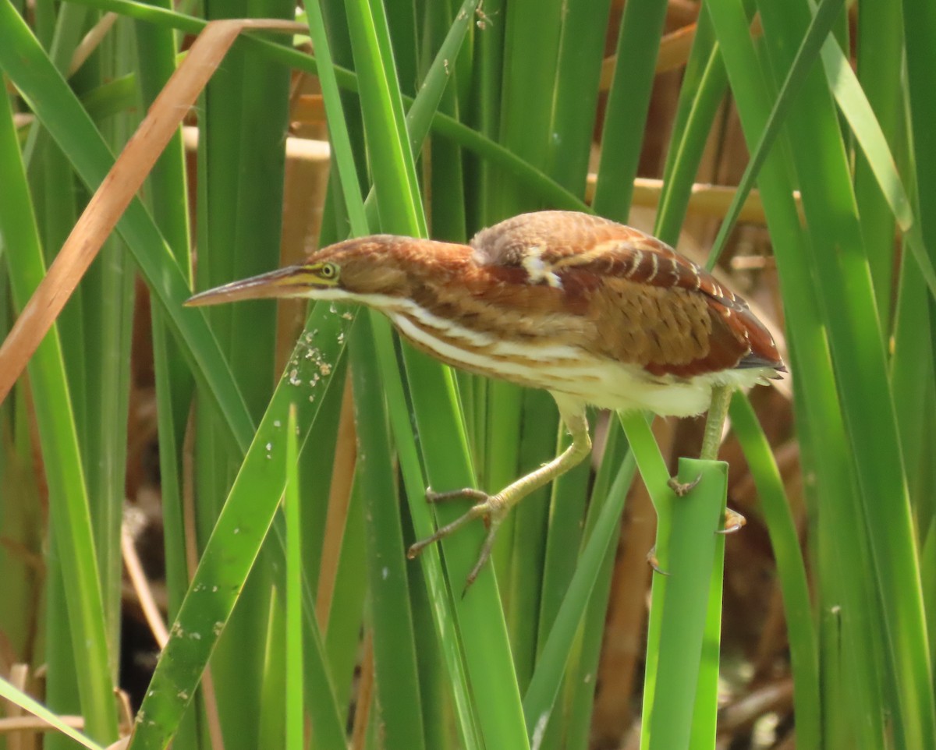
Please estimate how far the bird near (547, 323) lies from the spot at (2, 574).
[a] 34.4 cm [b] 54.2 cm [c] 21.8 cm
[a]
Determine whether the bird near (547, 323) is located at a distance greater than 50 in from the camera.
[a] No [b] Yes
[a]
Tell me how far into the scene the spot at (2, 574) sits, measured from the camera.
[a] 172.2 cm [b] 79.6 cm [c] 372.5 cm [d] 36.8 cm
[b]
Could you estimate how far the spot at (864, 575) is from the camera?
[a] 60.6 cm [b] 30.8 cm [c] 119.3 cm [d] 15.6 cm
[a]
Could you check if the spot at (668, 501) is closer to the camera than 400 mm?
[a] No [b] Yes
[a]
